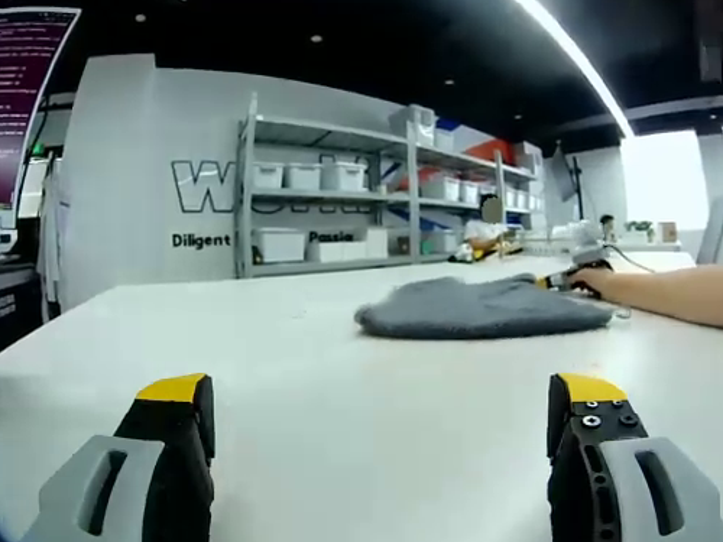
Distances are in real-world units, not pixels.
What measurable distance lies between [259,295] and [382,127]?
3200 millimetres

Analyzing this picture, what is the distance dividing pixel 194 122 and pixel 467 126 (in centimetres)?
382.8

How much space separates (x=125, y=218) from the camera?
6.434 ft

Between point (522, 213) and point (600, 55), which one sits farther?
point (522, 213)

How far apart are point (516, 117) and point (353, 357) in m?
4.820

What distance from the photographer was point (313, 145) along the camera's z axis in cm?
278.7

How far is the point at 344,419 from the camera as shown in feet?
0.640

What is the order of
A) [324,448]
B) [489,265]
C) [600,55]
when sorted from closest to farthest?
1. [324,448]
2. [489,265]
3. [600,55]

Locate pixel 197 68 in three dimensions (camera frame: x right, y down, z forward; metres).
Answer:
(-1.624, -1.880, 2.151)

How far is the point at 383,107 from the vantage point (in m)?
3.344

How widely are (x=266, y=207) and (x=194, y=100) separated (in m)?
1.272

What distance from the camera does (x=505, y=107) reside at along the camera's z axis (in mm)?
3511

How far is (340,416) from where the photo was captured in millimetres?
199

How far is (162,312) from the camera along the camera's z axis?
48.3 cm

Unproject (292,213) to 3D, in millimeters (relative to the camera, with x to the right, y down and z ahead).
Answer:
(-652, -537, 2811)

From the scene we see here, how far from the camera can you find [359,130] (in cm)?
247.1

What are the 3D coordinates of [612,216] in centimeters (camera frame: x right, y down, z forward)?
(442.6, -87.2, 401.9)

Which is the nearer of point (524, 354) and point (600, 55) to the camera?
point (524, 354)

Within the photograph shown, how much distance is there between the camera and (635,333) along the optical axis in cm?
25.4

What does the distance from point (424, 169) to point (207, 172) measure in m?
2.541

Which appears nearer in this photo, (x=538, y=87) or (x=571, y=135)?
(x=538, y=87)

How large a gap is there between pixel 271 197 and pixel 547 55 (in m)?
3.253

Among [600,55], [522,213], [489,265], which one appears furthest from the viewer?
[522,213]
